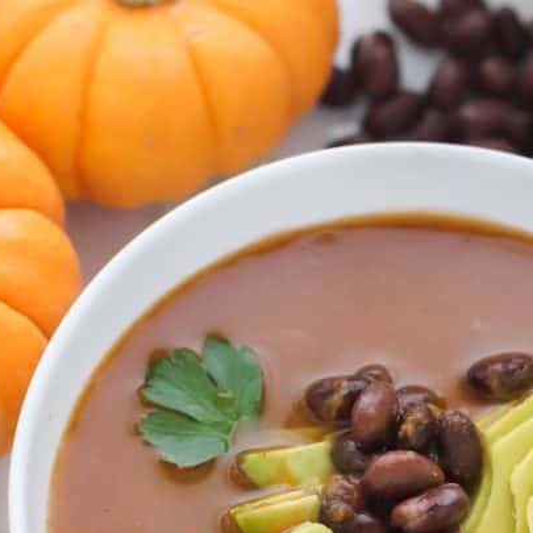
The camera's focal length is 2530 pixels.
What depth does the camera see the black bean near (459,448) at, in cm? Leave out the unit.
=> 47.6
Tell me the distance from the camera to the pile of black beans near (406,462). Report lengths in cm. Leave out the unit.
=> 47.8
